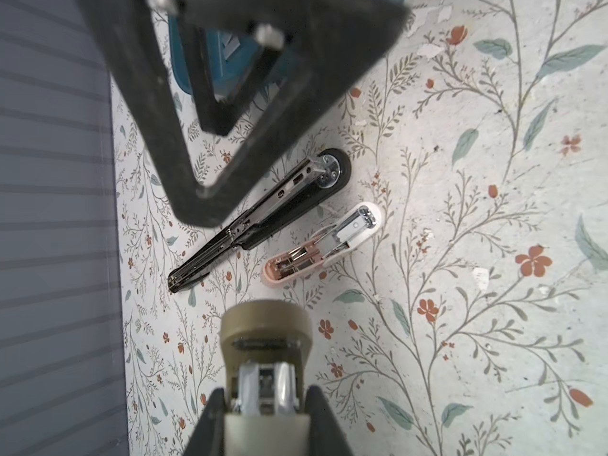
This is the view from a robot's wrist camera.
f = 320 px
> I'd like to know which is nearer the camera: the pink stapler located at 321,248 or the tan stapler located at 265,332.
the tan stapler
> How far does the black stapler located at 262,217 lie from the point of view of this shot?
about 32.1 cm
> So which is further, point 57,271 or the tabletop located at 550,183?
point 57,271
